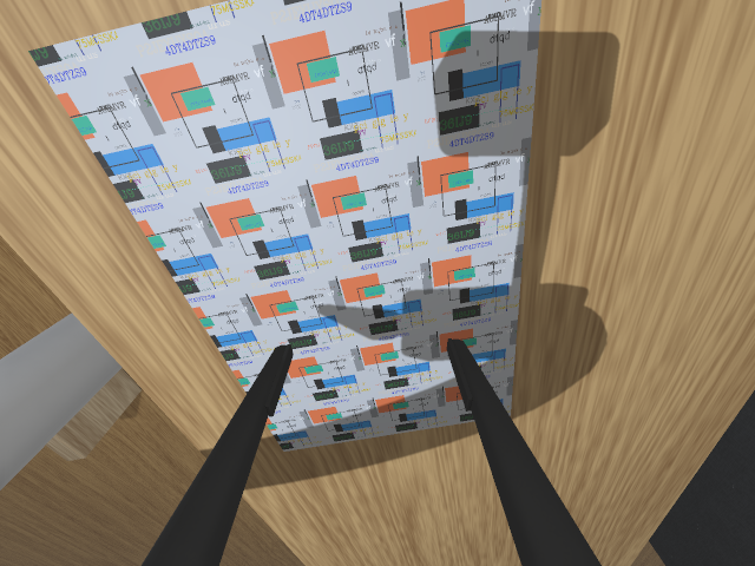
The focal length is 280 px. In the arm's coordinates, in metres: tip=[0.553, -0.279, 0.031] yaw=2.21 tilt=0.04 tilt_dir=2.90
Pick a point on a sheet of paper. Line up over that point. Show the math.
Sheet of paper: pixel (327, 190)
Where the gripper would land: (368, 302)
Gap right in the picture ≈ -0.019 m
Gap up in the picture ≈ 0.072 m
Picture right, in the arm's axes = (cos(yaw), sin(yaw)) = (cos(2.21), sin(2.21)) = (-0.597, 0.803)
Picture up, in the arm's axes = (-sin(yaw), cos(yaw)) = (-0.803, -0.597)
Move = gap right · picture right + gap up · picture up = -0.019 · (-0.597, 0.803) + 0.072 · (-0.803, -0.597) = (-0.046, -0.058) m
Target = tip + move = (0.553, -0.279) + (-0.046, -0.058) = (0.507, -0.337) m
Distance to move = √((-0.046)² + (-0.058)²) = 0.074 m
Lined up before moving (within 0.02 m)? 0.074 ≥ 0.02, so no
